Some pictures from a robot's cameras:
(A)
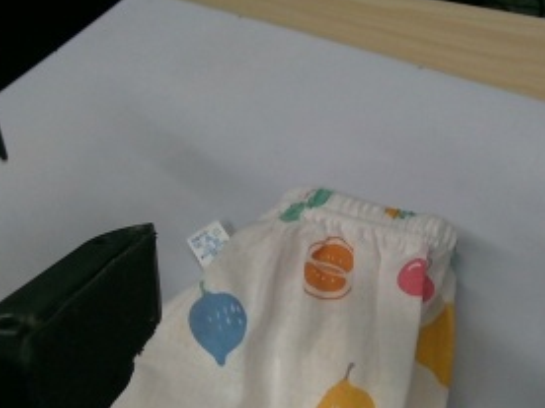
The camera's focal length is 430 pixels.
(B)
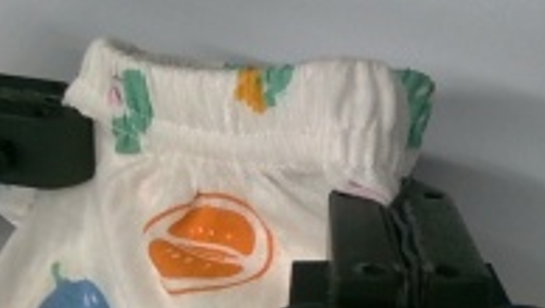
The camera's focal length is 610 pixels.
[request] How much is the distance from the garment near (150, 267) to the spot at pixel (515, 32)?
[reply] around 4.1in
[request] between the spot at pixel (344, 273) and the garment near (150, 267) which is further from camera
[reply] the garment near (150, 267)
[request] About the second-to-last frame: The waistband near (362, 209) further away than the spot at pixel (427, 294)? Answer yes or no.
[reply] yes
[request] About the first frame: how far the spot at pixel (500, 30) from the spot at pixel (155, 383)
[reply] around 12.5in
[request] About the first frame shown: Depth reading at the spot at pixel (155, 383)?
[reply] around 7.7in
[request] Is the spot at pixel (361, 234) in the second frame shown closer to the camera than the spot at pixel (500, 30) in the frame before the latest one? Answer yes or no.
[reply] yes
